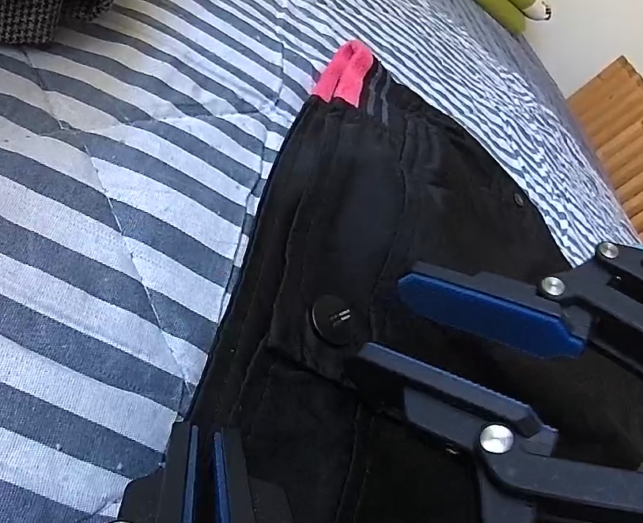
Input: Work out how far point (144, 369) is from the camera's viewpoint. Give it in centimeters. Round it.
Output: Estimated at 12 cm.
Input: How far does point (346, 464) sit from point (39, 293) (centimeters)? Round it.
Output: Roughly 11 cm.
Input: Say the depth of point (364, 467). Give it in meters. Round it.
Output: It's about 0.15 m away.
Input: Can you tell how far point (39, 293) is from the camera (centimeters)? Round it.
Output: 11 cm from the camera.
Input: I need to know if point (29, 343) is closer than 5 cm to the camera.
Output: No.
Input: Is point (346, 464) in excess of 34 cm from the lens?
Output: No.
